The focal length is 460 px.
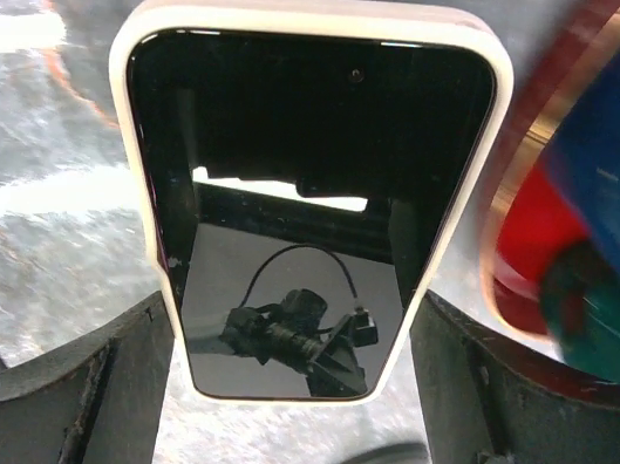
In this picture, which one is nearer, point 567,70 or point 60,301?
point 567,70

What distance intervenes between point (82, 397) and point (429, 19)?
0.297 ft

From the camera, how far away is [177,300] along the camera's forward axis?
0.13 metres

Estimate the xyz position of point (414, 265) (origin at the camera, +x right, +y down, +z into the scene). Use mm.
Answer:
(28, 9, 124)

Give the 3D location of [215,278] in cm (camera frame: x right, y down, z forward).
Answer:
(-2.6, 1.3, 12.4)

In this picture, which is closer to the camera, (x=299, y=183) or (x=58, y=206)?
(x=299, y=183)

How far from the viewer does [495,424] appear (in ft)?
0.27

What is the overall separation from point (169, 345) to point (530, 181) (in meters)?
0.16

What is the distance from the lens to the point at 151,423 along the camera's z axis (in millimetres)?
118

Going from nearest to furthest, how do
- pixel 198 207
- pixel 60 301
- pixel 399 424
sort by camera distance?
pixel 198 207 → pixel 60 301 → pixel 399 424

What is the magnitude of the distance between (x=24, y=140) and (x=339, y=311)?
108mm

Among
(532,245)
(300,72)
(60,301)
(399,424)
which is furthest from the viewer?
(399,424)

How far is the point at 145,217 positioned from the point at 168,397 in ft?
0.66

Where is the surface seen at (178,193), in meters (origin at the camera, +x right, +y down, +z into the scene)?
(-0.029, -0.008, 0.102)

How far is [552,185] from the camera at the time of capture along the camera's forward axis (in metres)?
0.20

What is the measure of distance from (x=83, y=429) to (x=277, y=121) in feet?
0.22

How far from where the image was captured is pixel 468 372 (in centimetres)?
9.6

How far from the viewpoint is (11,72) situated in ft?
0.40

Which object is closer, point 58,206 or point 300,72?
point 300,72

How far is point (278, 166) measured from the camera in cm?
9.8

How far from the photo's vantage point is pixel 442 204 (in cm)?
10.8

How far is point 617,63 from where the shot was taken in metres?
0.14
